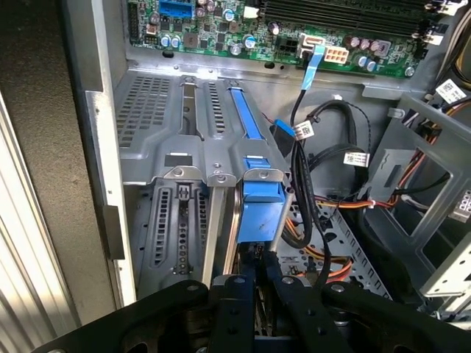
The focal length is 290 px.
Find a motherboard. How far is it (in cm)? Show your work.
Pixel: (370, 37)
Endpoints: (129, 38), (440, 38)
Span in pixels = 440 - 129 = 311 px
Actual span ~ 23.9 cm
Distance from the camera = focal length * actual span / span in pixels = 290 * 23.9 / 311 = 22.3 cm
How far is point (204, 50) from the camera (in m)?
0.226
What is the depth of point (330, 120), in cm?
29.2
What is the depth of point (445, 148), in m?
0.229
